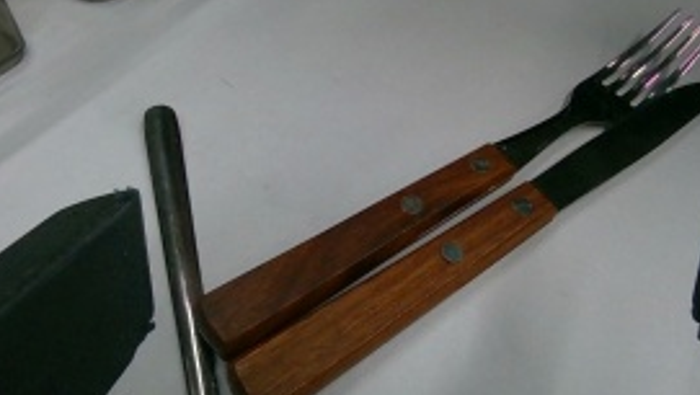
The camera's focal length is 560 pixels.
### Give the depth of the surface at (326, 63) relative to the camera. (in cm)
Maybe 20.3 cm.

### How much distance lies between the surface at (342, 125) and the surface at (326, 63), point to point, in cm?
~3.1 cm

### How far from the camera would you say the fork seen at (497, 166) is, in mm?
I'd say 167 mm.

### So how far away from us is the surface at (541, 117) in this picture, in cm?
19.5 cm or so.

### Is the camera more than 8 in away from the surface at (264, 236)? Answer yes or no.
no

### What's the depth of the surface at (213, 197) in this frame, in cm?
I'd say 16.5 cm.

